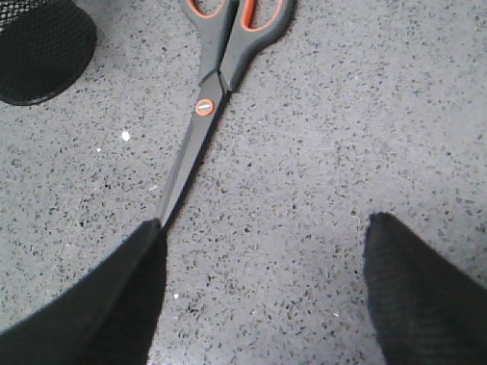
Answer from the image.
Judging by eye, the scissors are 0.285 m from the camera.
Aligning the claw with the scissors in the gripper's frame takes 0.021 m left and 0.017 m up.
